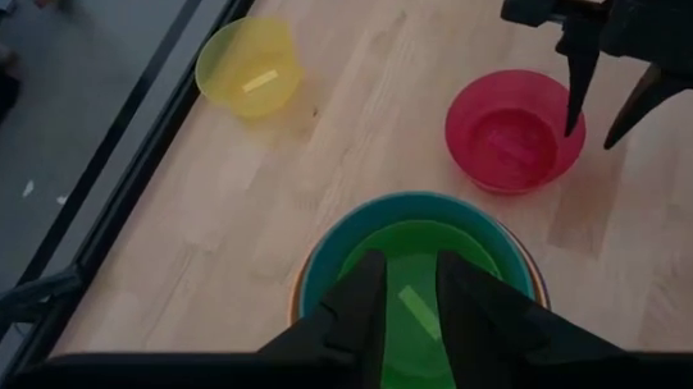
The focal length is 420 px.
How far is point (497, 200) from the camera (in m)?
0.392
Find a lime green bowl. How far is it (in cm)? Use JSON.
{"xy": [409, 225], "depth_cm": 31.2}
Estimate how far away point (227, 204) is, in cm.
45.4
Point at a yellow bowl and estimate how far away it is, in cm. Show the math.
Pixel: (247, 68)
Edge pixels: (199, 85), (295, 53)
Apparent size = √((295 − 199)² + (85 − 53)²) = 101 px
Physical size ≈ 11.6 cm
Depth = focal length × physical size / apparent size = 420 × 11.6 / 101 = 48.2 cm
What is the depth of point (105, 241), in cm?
45.9
